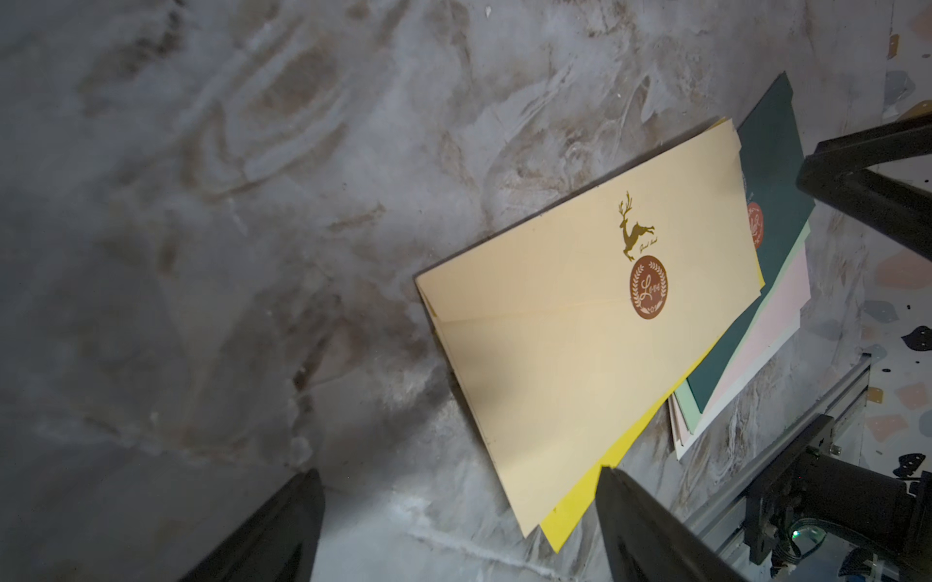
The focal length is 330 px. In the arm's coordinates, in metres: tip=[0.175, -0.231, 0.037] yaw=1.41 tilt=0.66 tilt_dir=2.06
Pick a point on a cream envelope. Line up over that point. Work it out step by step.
Cream envelope: pixel (564, 362)
Spot straight below the gripper: (422, 448)
Error right in the image ≈ 0.070 m
Error up in the image ≈ 0.020 m
Image right, in the arm's axes = (cos(yaw), sin(yaw)) = (cos(1.41), sin(1.41)) = (0.160, 0.987)
Image up, in the arm's axes = (-sin(yaw), cos(yaw)) = (-0.987, 0.160)
Move = error right × image right + error up × image up = 0.070 × (0.160, 0.987) + 0.020 × (-0.987, 0.160) = (-0.009, 0.072) m
Target = tip + move = (0.175, -0.231) + (-0.009, 0.072) = (0.166, -0.159) m
Length of the move = √((-0.009)² + 0.072²) = 0.073 m
Lined up before moving (within 0.02 m)? 0.073 ≥ 0.02, so no
